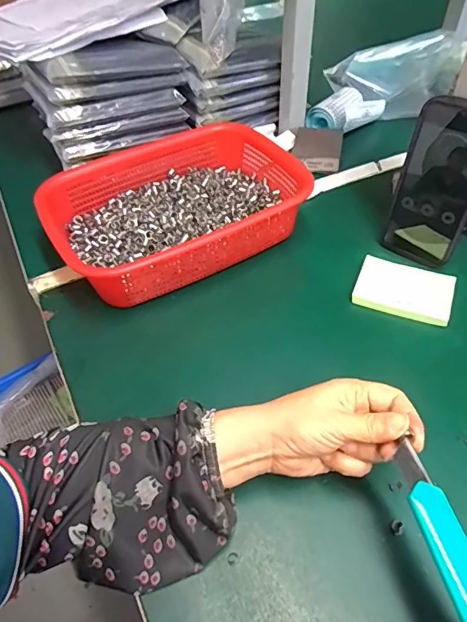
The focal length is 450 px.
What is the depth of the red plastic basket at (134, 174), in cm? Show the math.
Endpoints: (58, 254), (305, 166)
Actual span ≈ 31.0 cm
Apparent span = √((305 - 58)² + (254 - 166)²) = 262 px
Distance = focal length · actual span / apparent span = 450 · 31.0 / 262 = 53.2 cm
